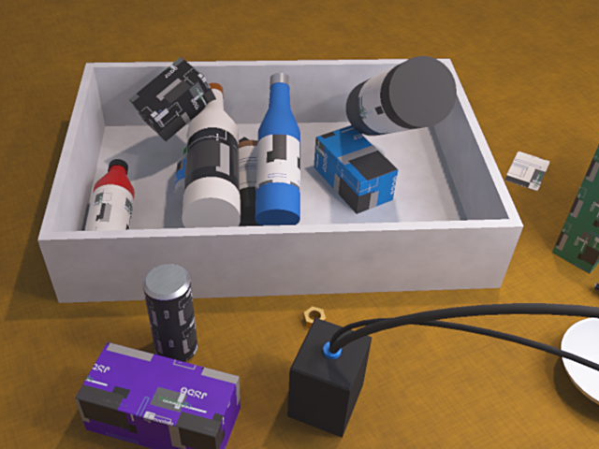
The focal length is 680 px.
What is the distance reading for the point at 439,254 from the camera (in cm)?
89.3

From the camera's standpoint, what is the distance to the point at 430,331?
893mm

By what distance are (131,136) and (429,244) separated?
1.841 feet

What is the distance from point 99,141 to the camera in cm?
112.6

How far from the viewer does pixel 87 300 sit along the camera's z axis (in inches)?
35.60

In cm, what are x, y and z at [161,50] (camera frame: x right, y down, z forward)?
(-27.6, -34.8, 136.4)

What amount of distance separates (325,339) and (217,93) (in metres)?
0.494

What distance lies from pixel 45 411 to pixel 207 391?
0.673 feet

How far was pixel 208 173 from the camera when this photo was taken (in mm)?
902

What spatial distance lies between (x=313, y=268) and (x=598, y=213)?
0.387 meters

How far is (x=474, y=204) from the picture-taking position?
1009 mm

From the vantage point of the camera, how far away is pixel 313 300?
3.025 feet

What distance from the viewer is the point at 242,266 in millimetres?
879

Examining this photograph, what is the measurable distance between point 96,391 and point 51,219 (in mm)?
235

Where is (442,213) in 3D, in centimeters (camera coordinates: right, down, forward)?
(21.9, -1.6, 104.9)

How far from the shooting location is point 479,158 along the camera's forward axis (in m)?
0.980

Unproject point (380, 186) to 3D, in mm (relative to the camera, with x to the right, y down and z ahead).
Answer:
(122, -57, 1027)

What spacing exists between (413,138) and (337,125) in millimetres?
134
